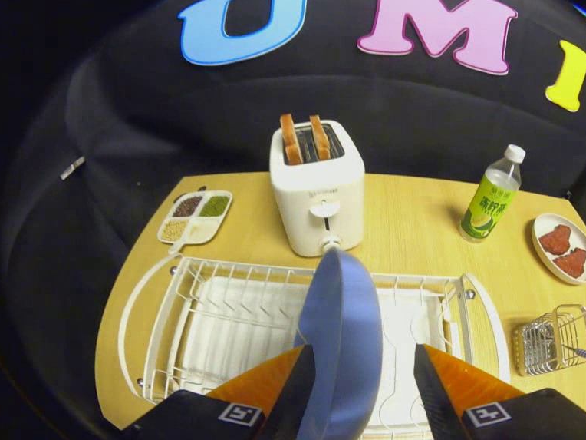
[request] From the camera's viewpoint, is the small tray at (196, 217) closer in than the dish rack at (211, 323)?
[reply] no
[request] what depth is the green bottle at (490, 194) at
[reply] 30.1 centimetres
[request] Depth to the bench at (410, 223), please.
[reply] 43.6 centimetres
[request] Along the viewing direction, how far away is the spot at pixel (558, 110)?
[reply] 32.6 centimetres
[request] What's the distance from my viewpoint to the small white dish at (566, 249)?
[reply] 28.2 centimetres
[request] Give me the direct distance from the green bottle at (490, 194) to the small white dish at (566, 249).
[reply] 27.5 centimetres
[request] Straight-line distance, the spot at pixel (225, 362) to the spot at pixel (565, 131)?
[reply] 103.6 centimetres
